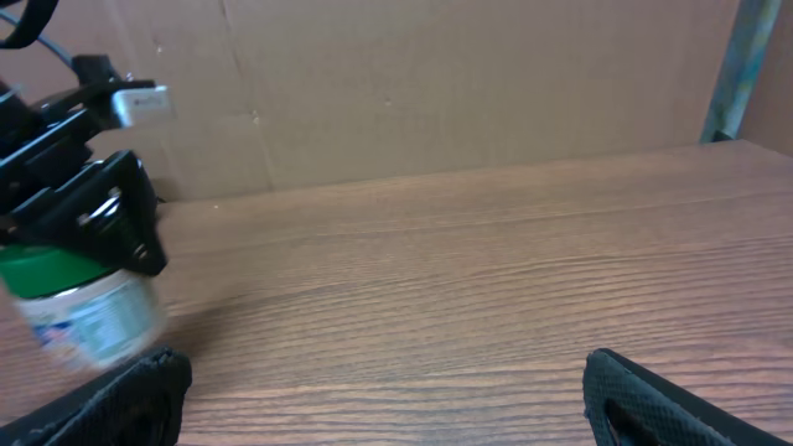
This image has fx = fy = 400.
Along the line the hand is pointing, how far ahead of the fingertips does the green-lidded jar located at [87, 302] lie? Report lengths in centimeters. Answer: approx. 12.0 centimeters
is the green-lidded jar located at [87, 302] on the gripper's right side
Reply YES or NO. Answer: NO
